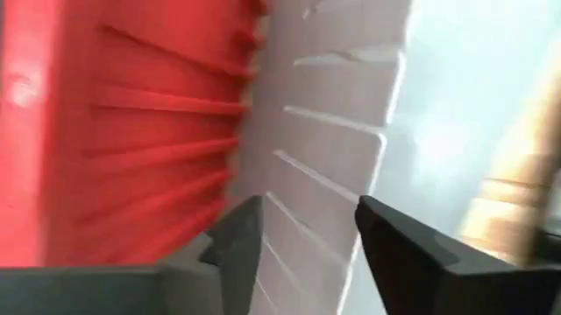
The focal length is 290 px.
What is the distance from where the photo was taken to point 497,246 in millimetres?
236

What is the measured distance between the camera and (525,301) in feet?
0.130

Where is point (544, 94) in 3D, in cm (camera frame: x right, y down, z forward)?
(19.7, -4.9, 21.4)

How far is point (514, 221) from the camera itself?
230mm

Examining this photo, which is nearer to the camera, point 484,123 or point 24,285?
point 24,285

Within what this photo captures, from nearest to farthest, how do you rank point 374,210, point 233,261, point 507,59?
point 233,261 < point 374,210 < point 507,59

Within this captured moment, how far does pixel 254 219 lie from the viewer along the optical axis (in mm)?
87

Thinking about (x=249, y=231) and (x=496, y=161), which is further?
(x=496, y=161)

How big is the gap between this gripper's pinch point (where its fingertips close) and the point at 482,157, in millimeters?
193

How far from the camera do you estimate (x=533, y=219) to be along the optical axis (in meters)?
0.226

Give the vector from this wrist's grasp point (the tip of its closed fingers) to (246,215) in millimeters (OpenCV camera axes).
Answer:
(-22, -1, -23)

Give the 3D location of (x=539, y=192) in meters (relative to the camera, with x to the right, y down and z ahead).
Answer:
(0.202, 0.027, 0.223)

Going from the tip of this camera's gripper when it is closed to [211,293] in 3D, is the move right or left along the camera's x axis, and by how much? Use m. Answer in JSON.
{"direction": "left", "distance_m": 0.024}

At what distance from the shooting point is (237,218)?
0.083 m

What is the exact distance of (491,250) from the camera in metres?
0.238

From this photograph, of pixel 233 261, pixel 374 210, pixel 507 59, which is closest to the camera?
pixel 233 261

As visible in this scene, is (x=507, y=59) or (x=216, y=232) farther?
(x=507, y=59)

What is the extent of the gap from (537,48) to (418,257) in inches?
9.34

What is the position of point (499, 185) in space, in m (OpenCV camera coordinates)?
(0.174, 0.022, 0.230)

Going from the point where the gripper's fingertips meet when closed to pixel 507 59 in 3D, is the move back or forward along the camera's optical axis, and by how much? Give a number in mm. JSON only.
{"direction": "forward", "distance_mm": 105}

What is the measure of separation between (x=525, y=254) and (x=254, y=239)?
0.843 ft

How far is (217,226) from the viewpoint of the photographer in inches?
3.06

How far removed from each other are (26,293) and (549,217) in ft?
1.003

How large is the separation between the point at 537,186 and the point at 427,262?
234mm

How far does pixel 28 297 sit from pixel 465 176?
269 millimetres

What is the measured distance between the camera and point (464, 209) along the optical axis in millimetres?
238
